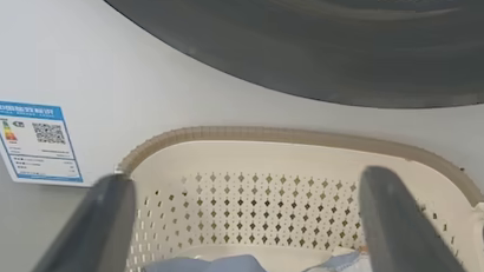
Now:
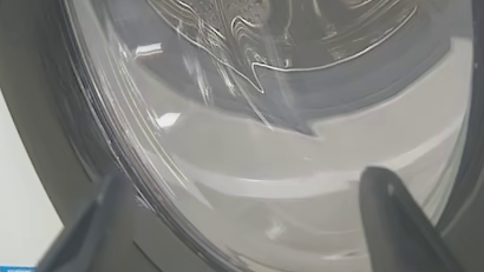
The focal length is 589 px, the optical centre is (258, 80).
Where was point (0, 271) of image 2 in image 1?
out of view
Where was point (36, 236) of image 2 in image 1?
[28, 69]
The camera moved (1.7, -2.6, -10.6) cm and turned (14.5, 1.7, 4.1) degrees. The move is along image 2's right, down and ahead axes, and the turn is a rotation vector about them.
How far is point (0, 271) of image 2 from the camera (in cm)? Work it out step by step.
Same point in image 1: out of view, so can't triangulate
Depth ≈ 57.9 cm
